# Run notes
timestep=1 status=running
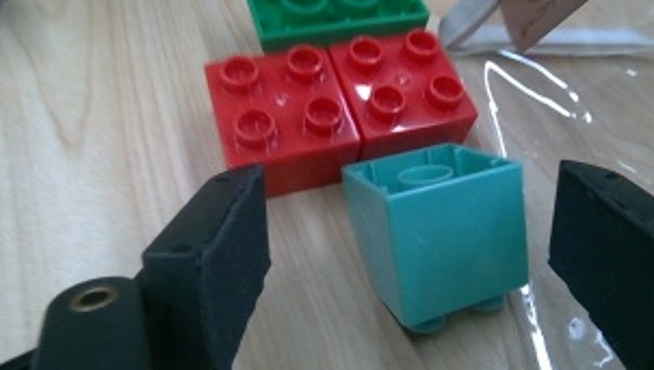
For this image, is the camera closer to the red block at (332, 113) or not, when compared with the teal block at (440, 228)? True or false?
false
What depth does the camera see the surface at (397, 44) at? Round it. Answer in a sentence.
The surface at (397, 44) sits 0.13 m from the camera.
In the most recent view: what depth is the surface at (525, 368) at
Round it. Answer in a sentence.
Seen from the camera, the surface at (525, 368) lies at a depth of 0.11 m.
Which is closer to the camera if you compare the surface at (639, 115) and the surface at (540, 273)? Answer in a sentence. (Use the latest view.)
Comparing the surface at (639, 115) and the surface at (540, 273), the smaller distance from the camera belongs to the surface at (540, 273).
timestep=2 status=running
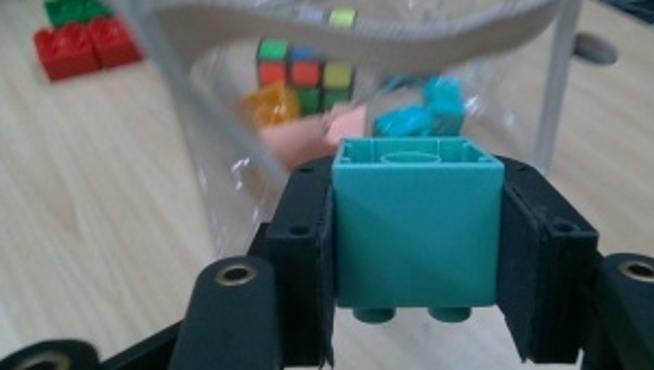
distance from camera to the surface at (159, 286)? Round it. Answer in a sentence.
The distance between the lens and the surface at (159, 286) is 0.24 m.
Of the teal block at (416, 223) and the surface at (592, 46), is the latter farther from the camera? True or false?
true
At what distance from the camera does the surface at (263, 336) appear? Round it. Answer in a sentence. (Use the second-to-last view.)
Along the camera's viewing axis, the surface at (263, 336) is 0.11 m out.
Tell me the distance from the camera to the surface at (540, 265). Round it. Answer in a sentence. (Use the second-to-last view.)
From the lens, the surface at (540, 265) is about 0.12 m away.
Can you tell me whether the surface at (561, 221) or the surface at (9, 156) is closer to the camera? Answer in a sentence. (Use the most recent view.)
Between the surface at (561, 221) and the surface at (9, 156), the one that comes first in depth is the surface at (561, 221).
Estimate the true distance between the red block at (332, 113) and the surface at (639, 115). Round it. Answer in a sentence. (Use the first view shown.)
The vector from the red block at (332, 113) to the surface at (639, 115) has a length of 0.11 m.
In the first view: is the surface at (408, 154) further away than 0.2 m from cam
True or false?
false
